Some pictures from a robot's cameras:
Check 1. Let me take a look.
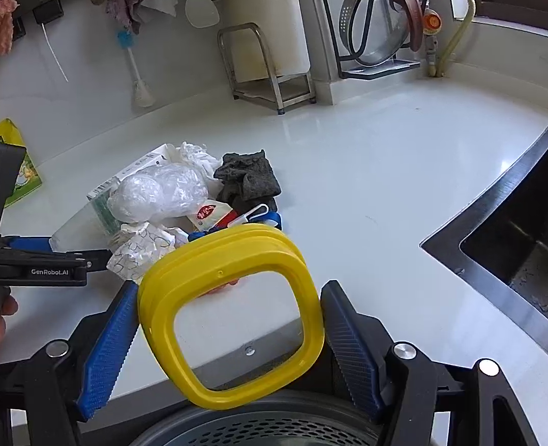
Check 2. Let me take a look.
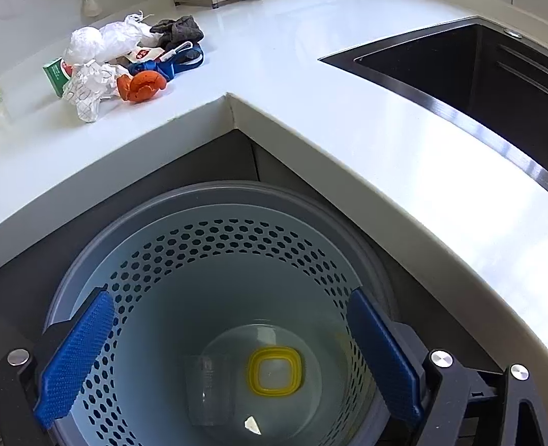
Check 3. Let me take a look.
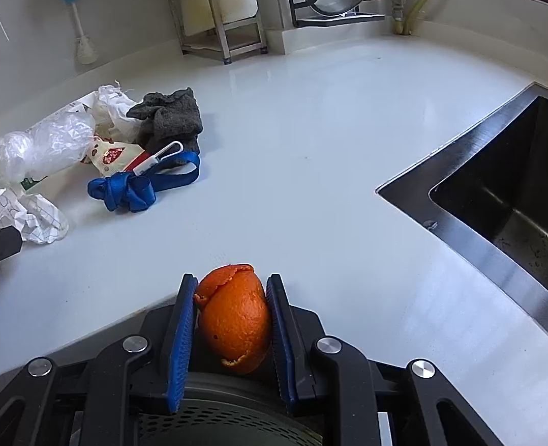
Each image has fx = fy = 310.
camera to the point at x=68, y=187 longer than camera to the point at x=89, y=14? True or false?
false

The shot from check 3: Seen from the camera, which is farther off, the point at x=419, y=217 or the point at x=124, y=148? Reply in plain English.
Ranking the point at x=419, y=217 and the point at x=124, y=148 by depth, the farther comes out as the point at x=124, y=148.

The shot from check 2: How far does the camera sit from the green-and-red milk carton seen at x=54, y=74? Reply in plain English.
The picture puts the green-and-red milk carton seen at x=54, y=74 at a depth of 0.290 m.

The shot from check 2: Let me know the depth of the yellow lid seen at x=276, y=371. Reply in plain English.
The camera sees the yellow lid seen at x=276, y=371 at a depth of 0.392 m.

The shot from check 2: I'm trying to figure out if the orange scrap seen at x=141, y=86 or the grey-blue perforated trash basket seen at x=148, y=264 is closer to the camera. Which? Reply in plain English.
Between the orange scrap seen at x=141, y=86 and the grey-blue perforated trash basket seen at x=148, y=264, the one more in the foreground is the orange scrap.

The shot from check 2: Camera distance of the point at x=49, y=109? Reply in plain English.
The depth of the point at x=49, y=109 is 0.300 m.

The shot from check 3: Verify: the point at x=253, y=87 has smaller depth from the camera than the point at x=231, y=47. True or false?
true

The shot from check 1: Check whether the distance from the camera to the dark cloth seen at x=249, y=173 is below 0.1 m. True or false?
false

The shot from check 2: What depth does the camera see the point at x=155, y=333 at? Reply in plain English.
The distance from the camera to the point at x=155, y=333 is 0.331 m.

